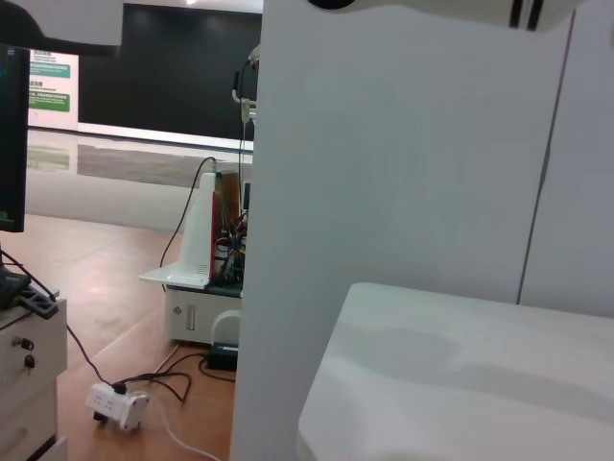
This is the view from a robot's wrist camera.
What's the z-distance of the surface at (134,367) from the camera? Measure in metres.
roughly 1.894 m
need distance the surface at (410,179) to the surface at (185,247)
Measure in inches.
roughly 56.5 in
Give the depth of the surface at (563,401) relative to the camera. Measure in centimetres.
roughly 49.4 cm
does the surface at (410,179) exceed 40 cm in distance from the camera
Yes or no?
yes
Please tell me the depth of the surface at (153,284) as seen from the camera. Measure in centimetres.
roughly 265.8 cm
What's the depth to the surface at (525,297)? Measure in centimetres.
roughly 75.8 cm
